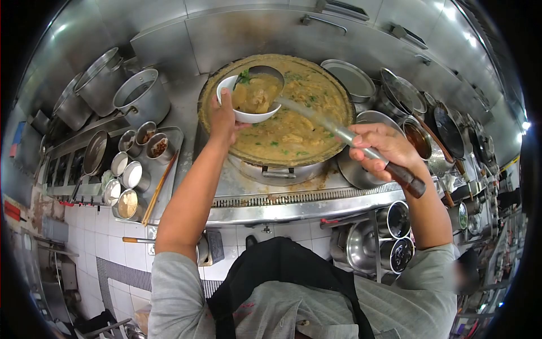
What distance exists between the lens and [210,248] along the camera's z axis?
0.93m

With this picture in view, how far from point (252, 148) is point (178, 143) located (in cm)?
40.2

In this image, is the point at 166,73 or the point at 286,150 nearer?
the point at 286,150

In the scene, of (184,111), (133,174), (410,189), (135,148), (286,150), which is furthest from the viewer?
(184,111)

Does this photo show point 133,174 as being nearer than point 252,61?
Yes

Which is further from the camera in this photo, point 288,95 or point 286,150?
point 288,95

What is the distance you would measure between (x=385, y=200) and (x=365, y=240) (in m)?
0.29

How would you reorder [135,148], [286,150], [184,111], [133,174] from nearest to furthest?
[286,150] < [133,174] < [135,148] < [184,111]

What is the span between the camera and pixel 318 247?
3.833ft

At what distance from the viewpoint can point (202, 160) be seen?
32.0cm

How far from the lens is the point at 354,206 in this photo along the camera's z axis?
616mm

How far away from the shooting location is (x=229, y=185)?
2.313ft

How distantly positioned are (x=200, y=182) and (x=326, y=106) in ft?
1.61

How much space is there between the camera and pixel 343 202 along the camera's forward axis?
621 mm

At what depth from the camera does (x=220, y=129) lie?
338mm

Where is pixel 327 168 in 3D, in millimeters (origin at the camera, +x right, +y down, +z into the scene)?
(263, -24, 733)

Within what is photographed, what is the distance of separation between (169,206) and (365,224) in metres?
0.91

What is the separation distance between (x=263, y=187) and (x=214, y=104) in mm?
404

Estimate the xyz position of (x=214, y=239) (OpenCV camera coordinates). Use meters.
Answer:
(-0.350, 0.435, 1.048)

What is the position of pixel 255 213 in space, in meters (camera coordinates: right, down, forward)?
(-0.046, 0.146, 0.622)

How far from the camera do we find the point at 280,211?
61.7 centimetres

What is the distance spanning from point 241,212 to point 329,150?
1.216ft

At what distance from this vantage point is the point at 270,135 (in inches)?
20.17
